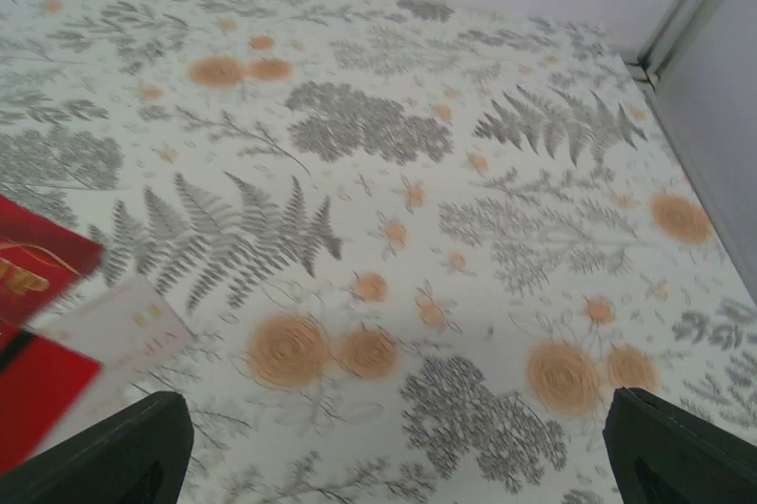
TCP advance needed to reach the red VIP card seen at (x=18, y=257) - 5.3 inches
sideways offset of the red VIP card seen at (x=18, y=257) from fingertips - left 7.9 inches
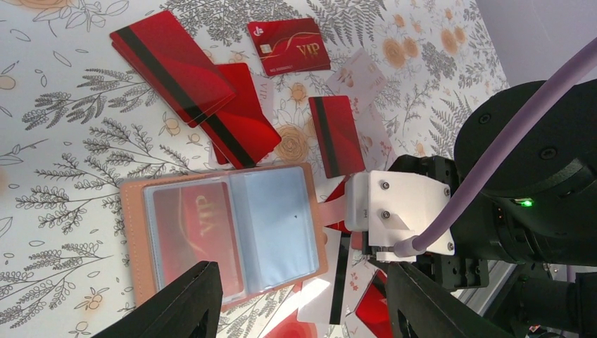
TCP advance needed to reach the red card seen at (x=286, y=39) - 10.4 inches
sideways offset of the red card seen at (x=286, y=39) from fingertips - left 0.7 inches
